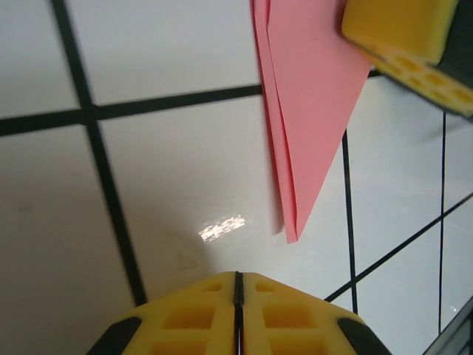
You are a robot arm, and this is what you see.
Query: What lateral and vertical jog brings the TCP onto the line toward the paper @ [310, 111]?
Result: right 1.1 in, up 1.8 in
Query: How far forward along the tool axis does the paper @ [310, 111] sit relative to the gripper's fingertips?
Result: 1.9 in
